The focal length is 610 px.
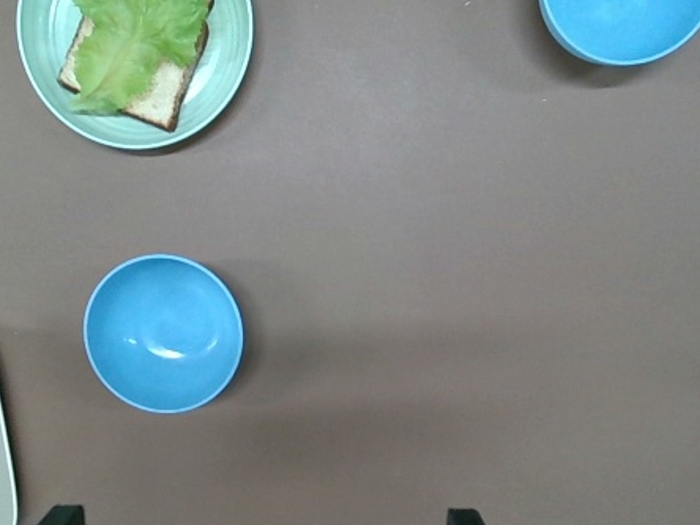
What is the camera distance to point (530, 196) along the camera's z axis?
0.549m

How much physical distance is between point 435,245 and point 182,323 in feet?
0.778

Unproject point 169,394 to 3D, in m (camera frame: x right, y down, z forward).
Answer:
(-0.156, 0.115, 0.515)

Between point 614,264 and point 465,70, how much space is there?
0.214 m

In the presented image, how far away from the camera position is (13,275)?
0.544 metres

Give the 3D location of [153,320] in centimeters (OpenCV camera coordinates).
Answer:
(-17.6, 5.2, 53.5)

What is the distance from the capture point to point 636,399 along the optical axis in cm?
56.6

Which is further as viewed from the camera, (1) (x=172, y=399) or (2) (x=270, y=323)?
(2) (x=270, y=323)

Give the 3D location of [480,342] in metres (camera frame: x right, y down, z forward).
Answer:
(0.117, 0.073, 0.559)

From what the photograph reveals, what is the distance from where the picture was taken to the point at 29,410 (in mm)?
555

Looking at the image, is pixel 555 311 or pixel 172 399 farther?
pixel 555 311

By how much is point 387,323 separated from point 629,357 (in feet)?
0.723

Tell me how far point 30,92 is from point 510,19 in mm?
423

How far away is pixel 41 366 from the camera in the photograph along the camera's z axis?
0.552m

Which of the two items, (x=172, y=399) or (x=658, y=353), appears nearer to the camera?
(x=172, y=399)

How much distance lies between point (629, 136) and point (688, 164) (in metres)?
0.057

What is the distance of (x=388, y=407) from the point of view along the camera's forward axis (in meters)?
0.562

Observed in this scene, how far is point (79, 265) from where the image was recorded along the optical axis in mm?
545

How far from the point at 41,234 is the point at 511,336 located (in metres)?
0.438

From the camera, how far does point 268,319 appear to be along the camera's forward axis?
1.814ft

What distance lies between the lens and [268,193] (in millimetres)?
543
